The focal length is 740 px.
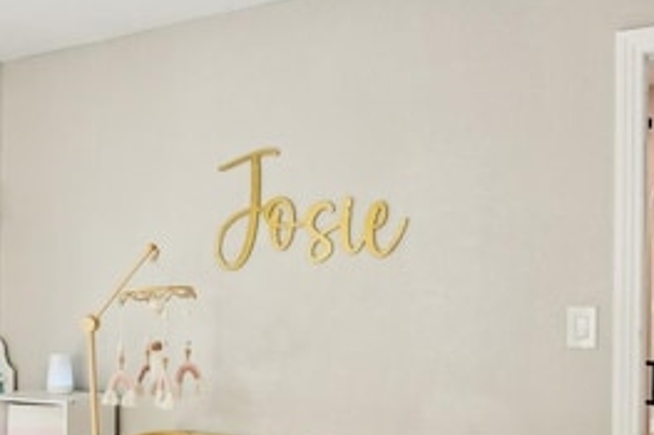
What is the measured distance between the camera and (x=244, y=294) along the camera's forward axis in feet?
9.17

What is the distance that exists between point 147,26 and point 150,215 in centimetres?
77

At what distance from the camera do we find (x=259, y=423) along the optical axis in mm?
2710

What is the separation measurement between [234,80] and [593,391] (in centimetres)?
167

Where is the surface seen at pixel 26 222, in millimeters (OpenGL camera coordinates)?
(-1404, -25, -3345)

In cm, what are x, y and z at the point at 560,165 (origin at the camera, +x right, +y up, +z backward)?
(69, 15, -237)

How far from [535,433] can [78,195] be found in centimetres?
211

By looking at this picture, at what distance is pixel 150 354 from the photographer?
2.46m

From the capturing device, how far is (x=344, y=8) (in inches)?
107

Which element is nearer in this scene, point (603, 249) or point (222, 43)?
point (603, 249)

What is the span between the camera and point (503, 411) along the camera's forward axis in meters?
2.35

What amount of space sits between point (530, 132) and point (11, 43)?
2.23 meters

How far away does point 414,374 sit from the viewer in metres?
2.48

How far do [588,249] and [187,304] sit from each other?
1.48m

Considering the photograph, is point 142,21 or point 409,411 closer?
point 409,411

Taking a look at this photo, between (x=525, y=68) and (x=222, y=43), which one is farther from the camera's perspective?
(x=222, y=43)

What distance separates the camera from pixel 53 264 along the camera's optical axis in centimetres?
326

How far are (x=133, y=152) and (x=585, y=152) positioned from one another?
69.0 inches

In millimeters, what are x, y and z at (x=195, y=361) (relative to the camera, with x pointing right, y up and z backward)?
(-527, -574, -2856)

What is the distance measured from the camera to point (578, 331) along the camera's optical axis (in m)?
2.29

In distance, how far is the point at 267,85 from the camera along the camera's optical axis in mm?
2827
